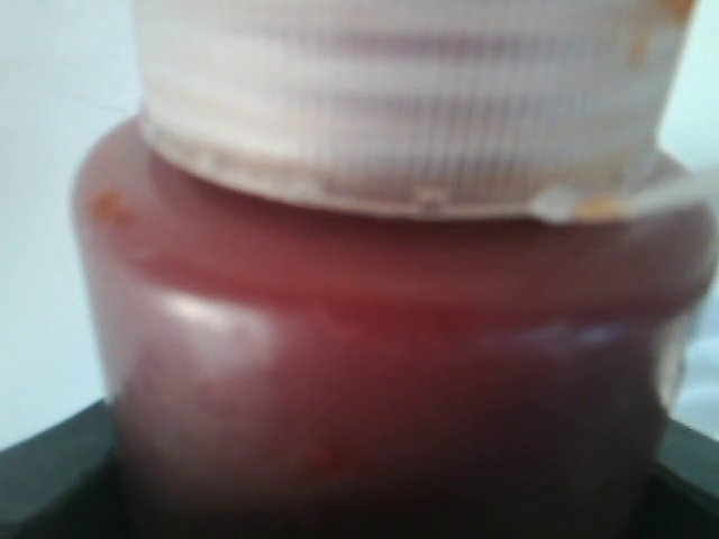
**Question:** Let me know the depth of the point at (45, 404). Give it in inches. A rough figure will do. Number only.
**Answer:** 13

**Question:** Looking at this photo, what's the depth of the point at (118, 111)? Give it in inches. A rough figure will do. Number only.
**Answer:** 12

**Question:** The point at (26, 378) from the point at (16, 128), distance? Give it in inches. A rough figure will do. Number only.
**Answer:** 6

